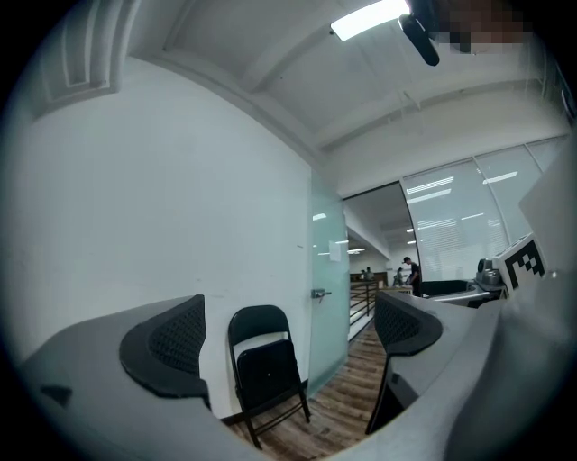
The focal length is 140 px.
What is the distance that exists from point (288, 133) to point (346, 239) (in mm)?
1786

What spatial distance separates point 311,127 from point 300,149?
58.6 centimetres

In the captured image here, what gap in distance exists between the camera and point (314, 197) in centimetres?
144.8

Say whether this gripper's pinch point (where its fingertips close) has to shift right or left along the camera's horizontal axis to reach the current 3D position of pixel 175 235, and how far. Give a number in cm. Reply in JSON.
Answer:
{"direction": "left", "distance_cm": 59.1}

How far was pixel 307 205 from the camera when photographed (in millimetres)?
1458

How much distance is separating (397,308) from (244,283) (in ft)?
2.792

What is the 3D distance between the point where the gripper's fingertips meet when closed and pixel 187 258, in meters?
0.728

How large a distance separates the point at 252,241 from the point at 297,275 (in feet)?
1.638

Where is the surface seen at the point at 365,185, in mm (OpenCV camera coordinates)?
(1105, -664, 1802)

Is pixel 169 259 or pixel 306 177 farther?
pixel 306 177

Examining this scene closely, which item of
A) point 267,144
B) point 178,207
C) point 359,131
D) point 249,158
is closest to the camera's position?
point 178,207

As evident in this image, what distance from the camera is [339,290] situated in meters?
1.433

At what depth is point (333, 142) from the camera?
2251mm

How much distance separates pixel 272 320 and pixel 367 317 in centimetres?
310.0

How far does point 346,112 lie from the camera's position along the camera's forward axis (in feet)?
5.509

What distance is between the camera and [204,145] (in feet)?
2.426

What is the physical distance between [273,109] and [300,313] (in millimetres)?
2523

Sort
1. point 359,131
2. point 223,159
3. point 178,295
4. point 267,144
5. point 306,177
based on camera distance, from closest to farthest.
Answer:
point 178,295 < point 223,159 < point 267,144 < point 306,177 < point 359,131

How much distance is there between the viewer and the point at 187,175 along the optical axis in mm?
649

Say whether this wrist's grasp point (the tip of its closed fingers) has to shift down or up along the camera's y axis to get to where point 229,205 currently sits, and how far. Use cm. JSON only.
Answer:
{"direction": "up", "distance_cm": 21.0}

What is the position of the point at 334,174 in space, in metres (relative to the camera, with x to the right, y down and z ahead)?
(0.791, -0.995, 2.254)

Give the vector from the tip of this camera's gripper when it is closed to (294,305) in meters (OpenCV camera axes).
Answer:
(0.025, 0.575, 0.930)

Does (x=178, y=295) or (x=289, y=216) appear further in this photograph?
(x=289, y=216)

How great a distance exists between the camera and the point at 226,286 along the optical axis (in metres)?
0.711

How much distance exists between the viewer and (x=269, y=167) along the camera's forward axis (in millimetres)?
1147

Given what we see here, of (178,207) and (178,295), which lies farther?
(178,207)

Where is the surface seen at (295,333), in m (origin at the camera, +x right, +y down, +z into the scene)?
(0.040, 0.866, 0.973)
